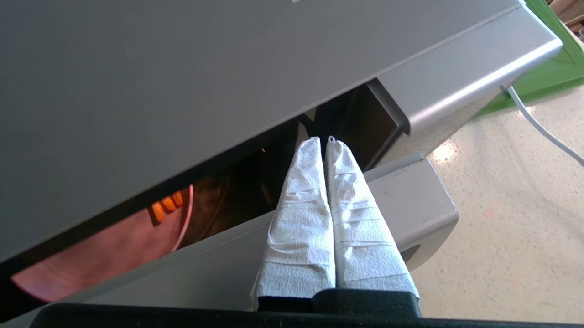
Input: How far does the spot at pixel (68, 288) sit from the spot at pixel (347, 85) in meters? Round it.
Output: ~0.35 meters
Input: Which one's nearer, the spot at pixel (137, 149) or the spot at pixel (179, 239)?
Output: The spot at pixel (137, 149)
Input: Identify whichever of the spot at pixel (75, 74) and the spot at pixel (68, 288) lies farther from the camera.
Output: The spot at pixel (68, 288)
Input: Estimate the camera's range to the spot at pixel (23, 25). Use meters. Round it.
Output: ~0.14 meters
